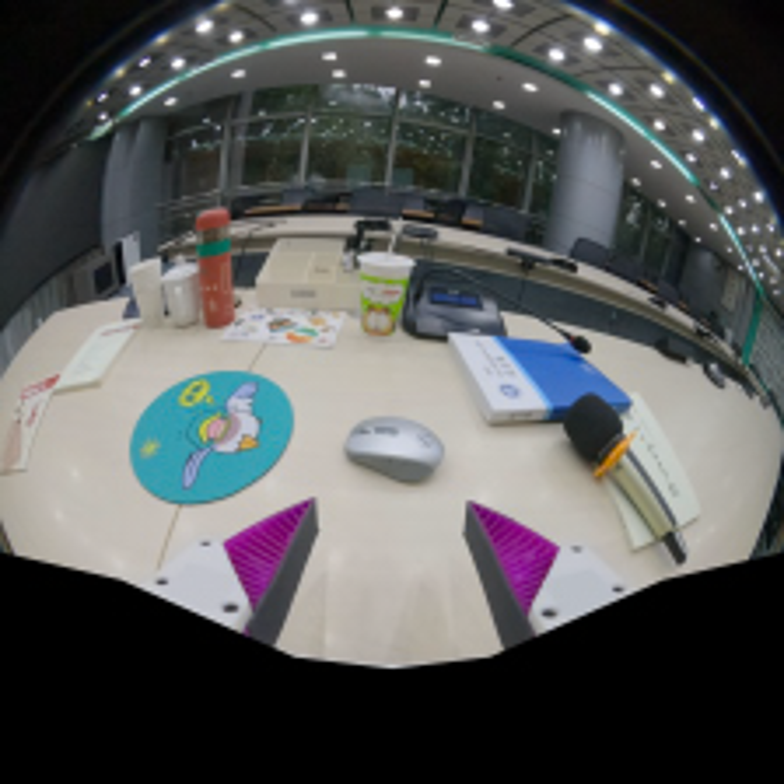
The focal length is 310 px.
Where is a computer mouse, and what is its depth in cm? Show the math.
Position in the image: (397, 446)
Edges: (354, 430), (438, 464)
Apparent size = sqrt((438 - 354)^2 + (464 - 430)^2) = 91 px
Physical size: about 9.1 cm
Depth = focal length * physical size / apparent size = 310 * 9.1 / 91 = 31.0 cm
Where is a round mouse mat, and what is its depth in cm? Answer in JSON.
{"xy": [211, 435], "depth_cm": 30.1}
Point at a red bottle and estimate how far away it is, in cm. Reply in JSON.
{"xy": [215, 267], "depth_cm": 44.0}
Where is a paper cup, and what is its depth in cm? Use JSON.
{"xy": [383, 292], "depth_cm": 45.6}
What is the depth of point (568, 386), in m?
0.421
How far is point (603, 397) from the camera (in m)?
0.407
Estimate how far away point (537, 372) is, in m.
0.447
